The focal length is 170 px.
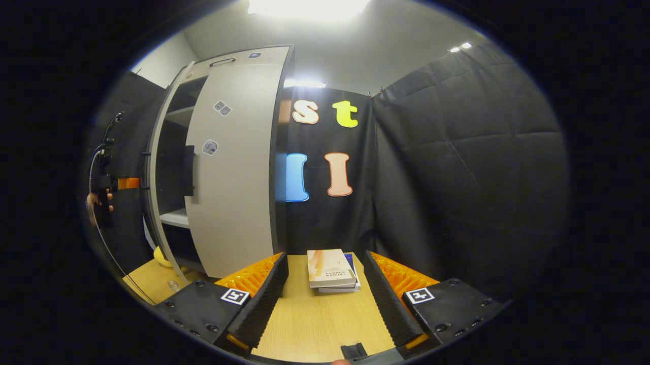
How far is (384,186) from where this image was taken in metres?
1.03

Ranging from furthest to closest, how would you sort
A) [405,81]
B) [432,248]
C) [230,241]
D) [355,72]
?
[355,72]
[405,81]
[432,248]
[230,241]

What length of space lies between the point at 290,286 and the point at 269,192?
50.0 centimetres

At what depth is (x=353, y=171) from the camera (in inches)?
43.33

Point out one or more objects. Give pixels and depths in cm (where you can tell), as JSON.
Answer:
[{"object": "wooden worktop", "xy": [315, 324]}, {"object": "cabinet", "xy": [223, 151], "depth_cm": 35.9}]

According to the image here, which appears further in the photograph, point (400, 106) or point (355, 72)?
point (355, 72)

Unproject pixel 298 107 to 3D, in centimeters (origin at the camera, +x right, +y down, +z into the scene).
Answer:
(-18.4, -61.8, 98.0)

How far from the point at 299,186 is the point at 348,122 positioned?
0.68 meters

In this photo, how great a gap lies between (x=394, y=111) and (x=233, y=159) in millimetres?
1031

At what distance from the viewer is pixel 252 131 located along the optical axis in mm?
374

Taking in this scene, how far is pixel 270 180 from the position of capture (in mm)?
403

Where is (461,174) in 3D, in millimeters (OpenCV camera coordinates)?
(596, -57, 518)

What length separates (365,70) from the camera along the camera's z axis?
1.08 m

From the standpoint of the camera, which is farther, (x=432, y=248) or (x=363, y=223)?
(x=363, y=223)

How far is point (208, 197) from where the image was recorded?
1.179ft

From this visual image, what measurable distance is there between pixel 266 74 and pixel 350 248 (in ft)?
4.01

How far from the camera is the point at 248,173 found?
15.08 inches

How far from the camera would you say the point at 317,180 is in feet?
3.30
